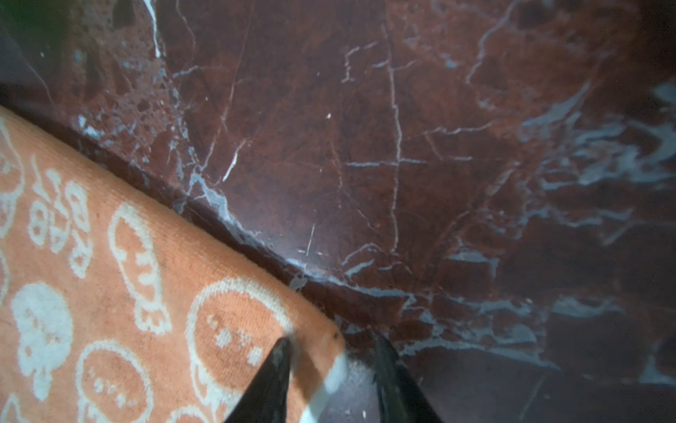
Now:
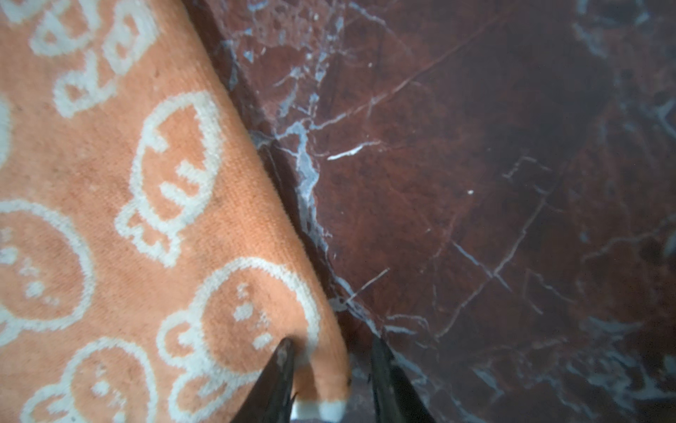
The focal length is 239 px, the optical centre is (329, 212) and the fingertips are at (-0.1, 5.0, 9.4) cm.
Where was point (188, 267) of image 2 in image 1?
[177, 322]
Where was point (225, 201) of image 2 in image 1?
[166, 261]
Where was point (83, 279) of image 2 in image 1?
[140, 376]
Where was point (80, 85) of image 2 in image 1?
[79, 254]
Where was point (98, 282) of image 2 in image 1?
[149, 372]
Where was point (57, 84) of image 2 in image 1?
[71, 261]
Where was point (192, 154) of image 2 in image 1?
[136, 246]
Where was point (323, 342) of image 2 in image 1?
[296, 319]
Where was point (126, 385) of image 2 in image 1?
out of view
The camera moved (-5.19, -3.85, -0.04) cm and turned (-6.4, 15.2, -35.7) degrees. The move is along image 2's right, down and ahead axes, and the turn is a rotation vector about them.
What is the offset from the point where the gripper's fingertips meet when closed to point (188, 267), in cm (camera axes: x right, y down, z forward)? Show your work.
Match in image 1: (177, 322)
Lens distortion: small
Without the rotation = (177, 322) rotated by (6.4, -15.2, 35.7) degrees = (34, 161)
Parallax in x = 34 - 188 = -154 px
Pixels from centre = 34 - 329 = -295 px
Depth = (focal length * move right - pixels from centre * move ahead) / parallax = (239 * (-5.19) - (-295) * (-0.04)) / (-154) = (-1240.41 - 11.8) / (-154) = -1252.21 / (-154) = 8.1 cm
Right of the camera: about -4.8 cm
Down from the camera: about 1.7 cm
Offset = (right, down, depth) - fingertips = (-4.8, 1.7, 8.1) - (-0.1, 5.0, 9.4) = (-4.7, -3.3, -1.3) cm
Between the fingers? no
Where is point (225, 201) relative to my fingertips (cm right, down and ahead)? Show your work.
Match in image 1: (166, 261)
Lens distortion: small
Without the rotation = (166, 261) rotated by (6.4, -15.2, 35.7) degrees = (63, 89)
Parallax in x = 63 - 225 = -162 px
Pixels from centre = 63 - 329 = -266 px
Depth = (focal length * move right - pixels from centre * move ahead) / parallax = (239 * (-5.19) - (-266) * (-0.04)) / (-162) = (-1240.41 - 10.64) / (-162) = -1251.05 / (-162) = 7.7 cm
Right of the camera = (x - centre x) * depth / focal length = (225 - 329) * 7.7 / 239 = -3.4 cm
Down from the camera = (y - centre y) * depth / focal length = (201 - 212) * 7.7 / 239 = -0.4 cm
Offset = (right, down, depth) - fingertips = (-3.4, -0.4, 7.7) - (-0.1, 5.0, 9.4) = (-3.3, -5.4, -1.7) cm
Between the fingers? no
